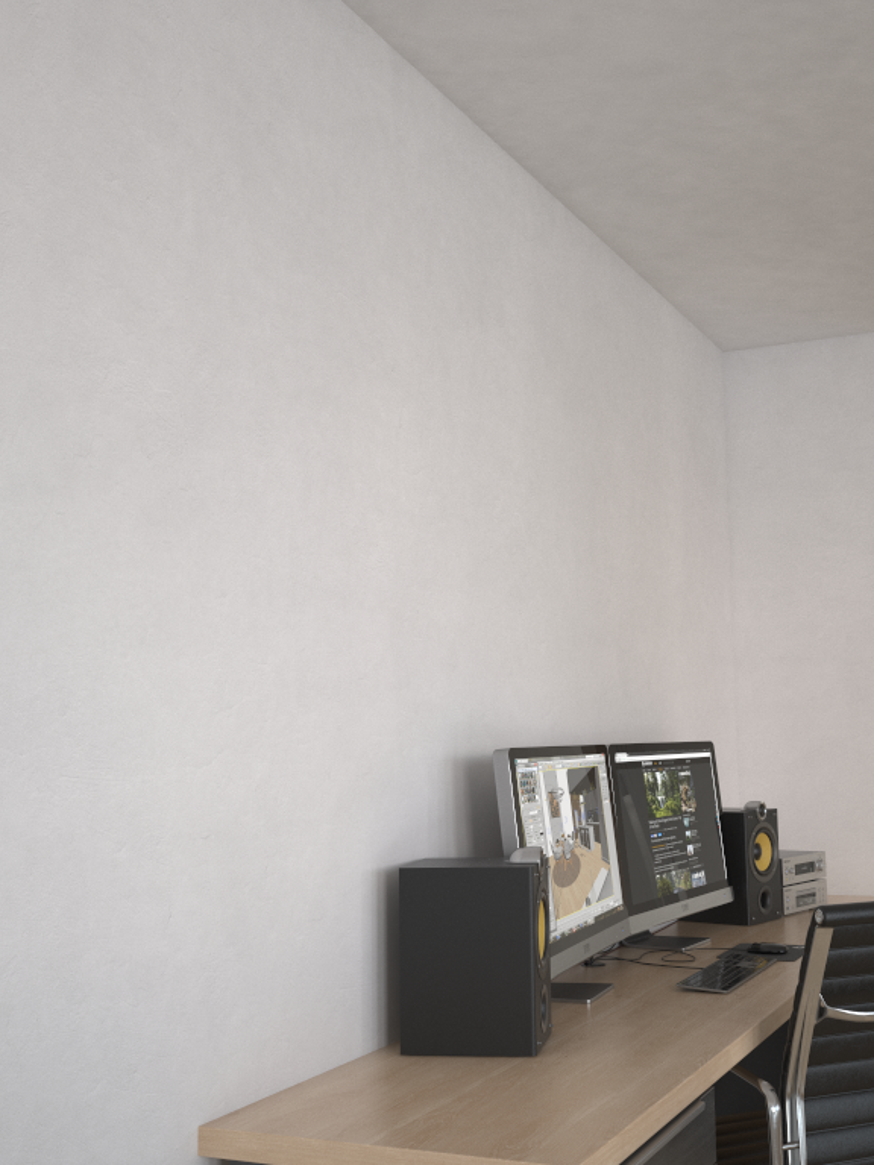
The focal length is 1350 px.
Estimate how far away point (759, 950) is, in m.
3.42
